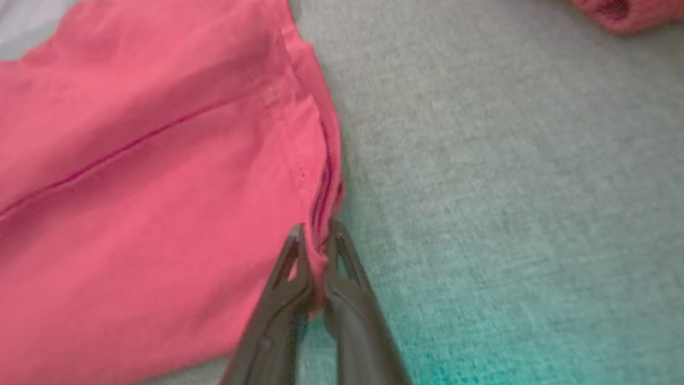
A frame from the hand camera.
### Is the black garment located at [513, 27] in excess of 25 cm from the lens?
I can't tell, because I don't see any black garment.

### At which pixel can you see the garment, and how far away, in centimeters?
[100, 168], 12.1 cm

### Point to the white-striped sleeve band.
The camera can't see the white-striped sleeve band from here.

### Please verify whether the lens is less than 20 cm from the surface at [549, 297].
Yes.

